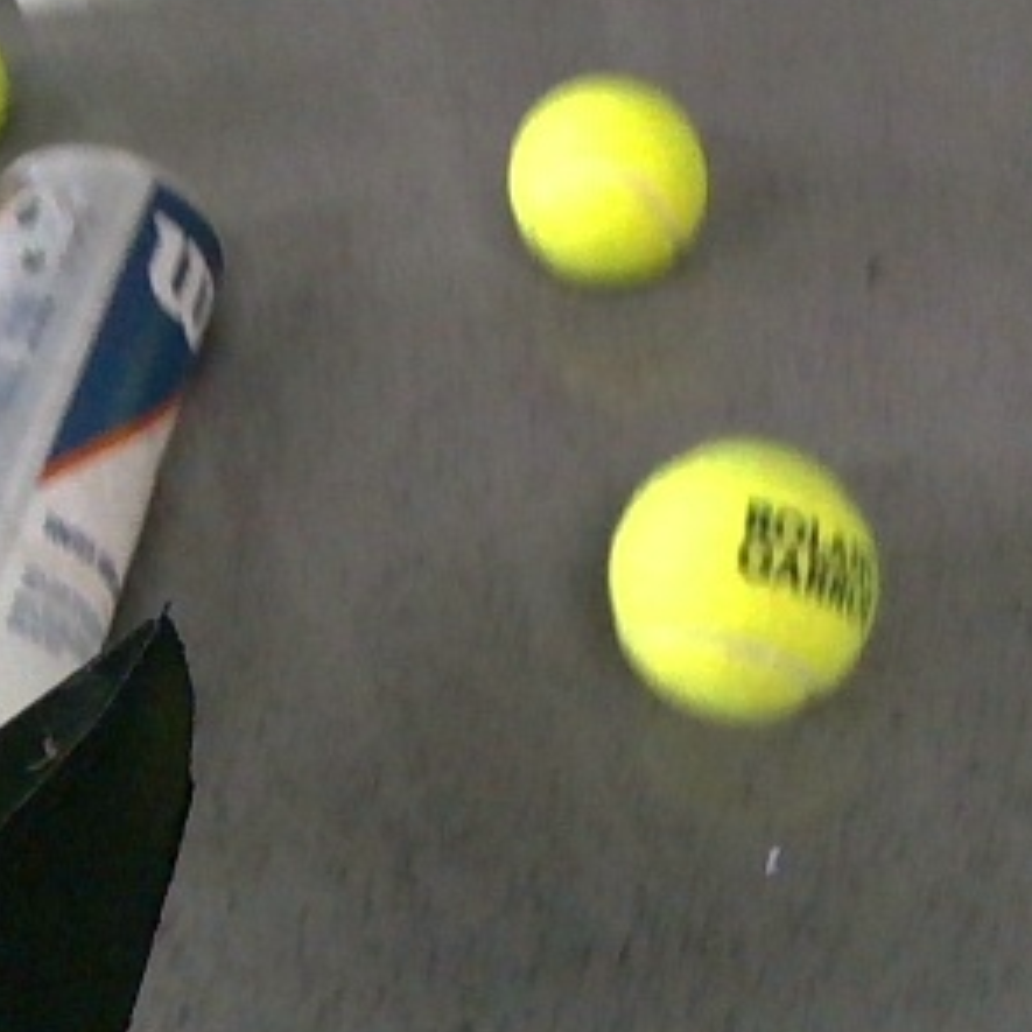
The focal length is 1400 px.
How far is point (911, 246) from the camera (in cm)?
48.8
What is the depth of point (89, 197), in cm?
42.8
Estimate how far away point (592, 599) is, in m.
0.39
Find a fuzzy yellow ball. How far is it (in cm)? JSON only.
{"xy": [606, 159], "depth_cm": 44.3}
